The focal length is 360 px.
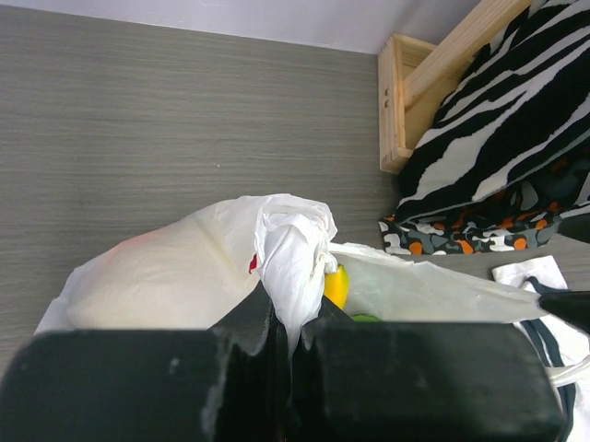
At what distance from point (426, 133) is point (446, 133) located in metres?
0.07

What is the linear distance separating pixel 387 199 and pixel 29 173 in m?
0.48

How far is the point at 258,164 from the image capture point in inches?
20.46

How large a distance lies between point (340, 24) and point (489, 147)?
1.089 feet

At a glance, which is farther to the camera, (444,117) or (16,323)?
(444,117)

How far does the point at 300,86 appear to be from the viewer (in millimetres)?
580

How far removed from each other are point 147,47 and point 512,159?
50.3cm

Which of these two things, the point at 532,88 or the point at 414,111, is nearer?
the point at 532,88

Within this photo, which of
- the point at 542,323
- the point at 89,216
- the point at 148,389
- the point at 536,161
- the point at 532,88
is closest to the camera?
the point at 148,389

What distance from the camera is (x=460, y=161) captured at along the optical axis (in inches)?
17.02

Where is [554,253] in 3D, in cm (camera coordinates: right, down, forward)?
(46.3, 5.5, 64.1)

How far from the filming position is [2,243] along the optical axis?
399mm

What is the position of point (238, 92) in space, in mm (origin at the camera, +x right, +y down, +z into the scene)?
(-87, -197, 544)

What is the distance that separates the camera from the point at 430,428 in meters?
0.03

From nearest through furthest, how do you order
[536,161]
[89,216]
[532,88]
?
[536,161]
[532,88]
[89,216]

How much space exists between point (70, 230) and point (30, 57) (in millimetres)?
244

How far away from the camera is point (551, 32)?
17.19 inches

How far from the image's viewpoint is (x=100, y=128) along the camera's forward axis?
1.535 ft

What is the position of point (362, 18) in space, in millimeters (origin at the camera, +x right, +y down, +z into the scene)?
(107, -328, 576)

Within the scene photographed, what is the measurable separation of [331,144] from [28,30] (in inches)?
17.38

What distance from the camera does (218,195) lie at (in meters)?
0.49

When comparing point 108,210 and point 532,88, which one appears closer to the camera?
point 532,88

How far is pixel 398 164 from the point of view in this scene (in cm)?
55.8
